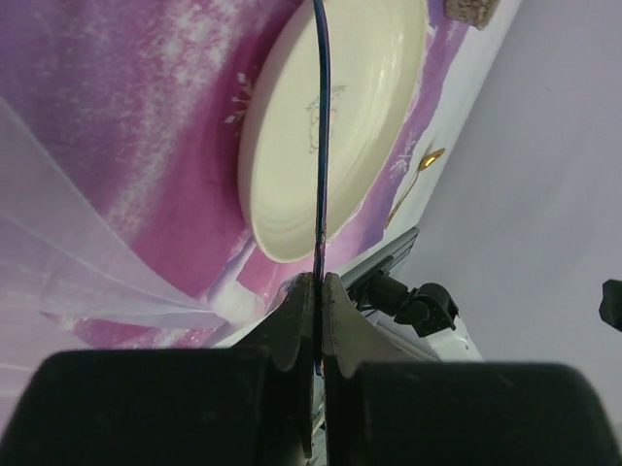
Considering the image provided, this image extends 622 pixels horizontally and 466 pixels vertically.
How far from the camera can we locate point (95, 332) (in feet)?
0.570

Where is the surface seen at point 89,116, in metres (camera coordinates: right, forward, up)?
(-0.076, 0.126, 0.039)

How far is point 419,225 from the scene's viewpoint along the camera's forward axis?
940 millimetres

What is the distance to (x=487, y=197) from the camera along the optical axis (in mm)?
854

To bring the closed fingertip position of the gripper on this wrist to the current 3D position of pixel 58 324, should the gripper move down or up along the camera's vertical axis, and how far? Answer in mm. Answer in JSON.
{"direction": "down", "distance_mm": 18}

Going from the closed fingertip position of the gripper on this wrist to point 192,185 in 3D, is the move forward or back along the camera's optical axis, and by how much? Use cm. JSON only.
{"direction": "forward", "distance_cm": 3.4}

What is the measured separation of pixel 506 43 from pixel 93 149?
2.849 ft

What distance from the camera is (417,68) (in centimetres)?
30.0

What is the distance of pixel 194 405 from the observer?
1.22 inches

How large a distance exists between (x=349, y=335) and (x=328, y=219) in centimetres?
24.0

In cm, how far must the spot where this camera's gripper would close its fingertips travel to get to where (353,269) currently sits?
43.1

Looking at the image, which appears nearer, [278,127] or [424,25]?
[278,127]

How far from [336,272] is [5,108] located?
40.4cm

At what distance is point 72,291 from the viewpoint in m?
0.153

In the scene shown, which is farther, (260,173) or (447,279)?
(447,279)

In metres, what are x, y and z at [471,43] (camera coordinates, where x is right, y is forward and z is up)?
(0.219, 0.529, 0.268)

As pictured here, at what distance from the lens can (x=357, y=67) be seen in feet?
0.856

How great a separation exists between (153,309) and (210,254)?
0.142 feet

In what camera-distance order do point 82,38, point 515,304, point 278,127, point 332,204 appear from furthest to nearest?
point 515,304 → point 332,204 → point 278,127 → point 82,38

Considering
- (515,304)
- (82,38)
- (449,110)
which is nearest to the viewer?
(82,38)

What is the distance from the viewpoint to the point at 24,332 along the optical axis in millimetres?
143

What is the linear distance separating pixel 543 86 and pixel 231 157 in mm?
797

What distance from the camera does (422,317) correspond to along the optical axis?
614 mm

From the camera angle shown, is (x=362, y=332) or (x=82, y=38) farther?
(x=82, y=38)

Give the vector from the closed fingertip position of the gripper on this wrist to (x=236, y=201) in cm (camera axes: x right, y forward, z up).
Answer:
(-4.7, 7.1, 3.8)

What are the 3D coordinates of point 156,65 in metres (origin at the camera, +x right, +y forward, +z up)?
(-0.058, 0.138, 0.062)

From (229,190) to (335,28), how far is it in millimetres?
111
